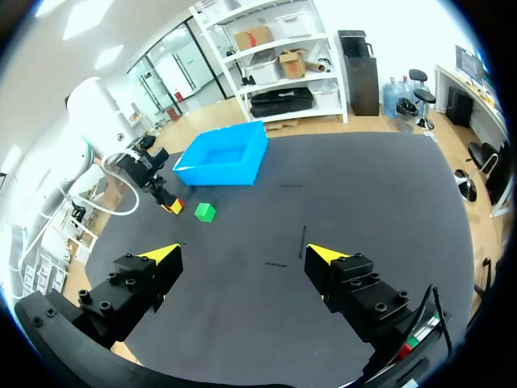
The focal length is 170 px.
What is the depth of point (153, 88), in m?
3.23
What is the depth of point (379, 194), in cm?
25.0
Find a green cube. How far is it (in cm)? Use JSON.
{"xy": [205, 212], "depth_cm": 35.0}
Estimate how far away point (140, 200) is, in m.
0.55
